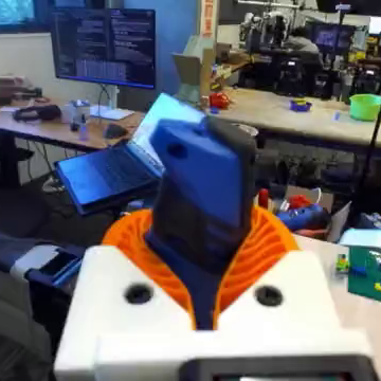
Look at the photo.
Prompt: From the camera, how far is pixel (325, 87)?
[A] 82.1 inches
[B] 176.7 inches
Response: B

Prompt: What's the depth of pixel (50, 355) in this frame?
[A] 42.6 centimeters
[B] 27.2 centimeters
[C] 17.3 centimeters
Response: A

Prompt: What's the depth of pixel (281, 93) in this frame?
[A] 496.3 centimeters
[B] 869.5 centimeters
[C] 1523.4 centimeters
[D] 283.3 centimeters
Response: D

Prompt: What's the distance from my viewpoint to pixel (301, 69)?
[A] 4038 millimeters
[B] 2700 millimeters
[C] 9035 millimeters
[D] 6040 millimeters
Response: B

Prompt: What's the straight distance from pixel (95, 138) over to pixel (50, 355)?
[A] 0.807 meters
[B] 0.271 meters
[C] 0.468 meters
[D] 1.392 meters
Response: D

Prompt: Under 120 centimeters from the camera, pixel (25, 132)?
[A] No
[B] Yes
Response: A

